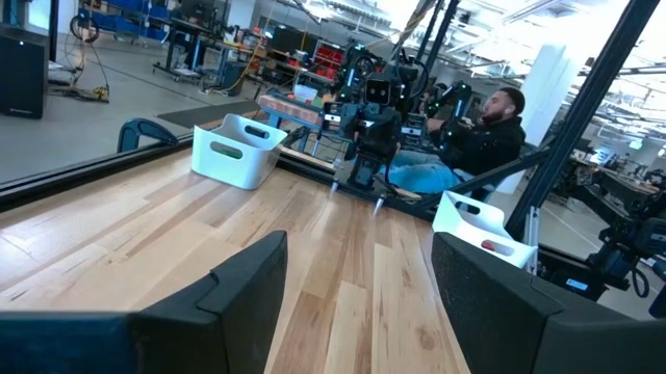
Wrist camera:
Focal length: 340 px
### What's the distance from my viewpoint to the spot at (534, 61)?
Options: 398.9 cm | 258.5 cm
398.9 cm

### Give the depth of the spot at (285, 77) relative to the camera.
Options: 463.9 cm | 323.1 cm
463.9 cm

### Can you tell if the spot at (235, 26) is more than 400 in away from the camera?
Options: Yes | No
No

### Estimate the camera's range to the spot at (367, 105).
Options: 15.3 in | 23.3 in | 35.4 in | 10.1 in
23.3 in

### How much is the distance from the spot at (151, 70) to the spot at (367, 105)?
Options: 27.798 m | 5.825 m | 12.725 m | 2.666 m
5.825 m

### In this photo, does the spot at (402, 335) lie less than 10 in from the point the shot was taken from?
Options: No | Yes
No

